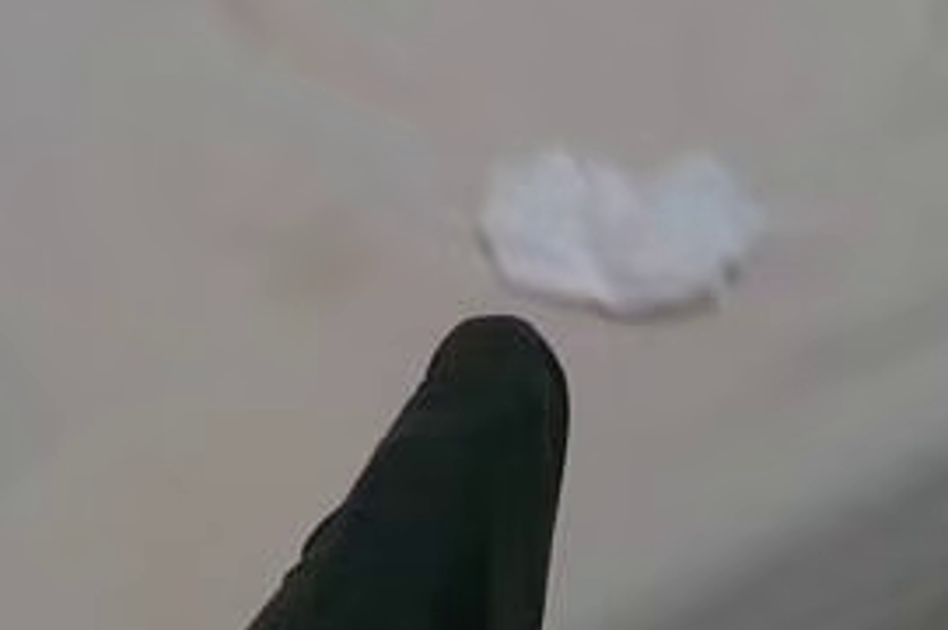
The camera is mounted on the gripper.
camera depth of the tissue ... 371 millimeters
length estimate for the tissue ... 72 millimeters
